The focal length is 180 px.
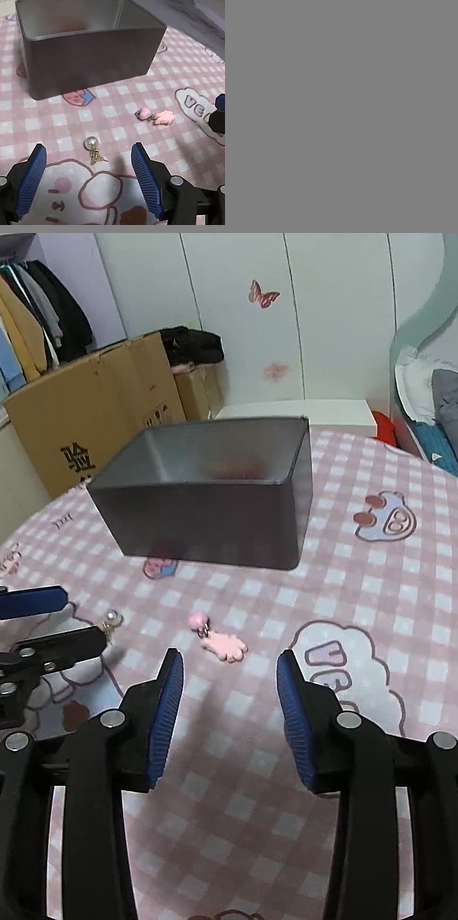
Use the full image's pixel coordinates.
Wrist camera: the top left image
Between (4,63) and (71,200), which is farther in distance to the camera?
(4,63)

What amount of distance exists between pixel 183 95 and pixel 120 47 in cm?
10.6

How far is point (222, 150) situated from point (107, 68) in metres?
0.158

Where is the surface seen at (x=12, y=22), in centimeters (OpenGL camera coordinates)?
(-15.4, 14.1, -22.3)

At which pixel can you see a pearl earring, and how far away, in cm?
[91, 143], 14.3 cm

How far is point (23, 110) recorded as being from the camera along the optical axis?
5.72 inches

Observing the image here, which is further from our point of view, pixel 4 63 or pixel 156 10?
pixel 156 10

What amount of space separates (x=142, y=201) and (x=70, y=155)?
0.221 ft

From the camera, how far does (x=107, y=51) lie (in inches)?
5.92

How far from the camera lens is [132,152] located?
0.122 meters

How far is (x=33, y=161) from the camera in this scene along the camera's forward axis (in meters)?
0.090

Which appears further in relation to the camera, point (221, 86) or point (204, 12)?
point (204, 12)

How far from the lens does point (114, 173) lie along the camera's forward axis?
13.4 centimetres

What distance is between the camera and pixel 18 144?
12.7 cm

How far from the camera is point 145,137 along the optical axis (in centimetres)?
16.1

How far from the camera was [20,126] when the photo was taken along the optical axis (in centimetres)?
13.6

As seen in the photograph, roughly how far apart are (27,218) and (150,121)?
13.6 cm

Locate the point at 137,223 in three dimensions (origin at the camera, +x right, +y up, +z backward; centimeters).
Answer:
(2.1, -8.3, -11.4)
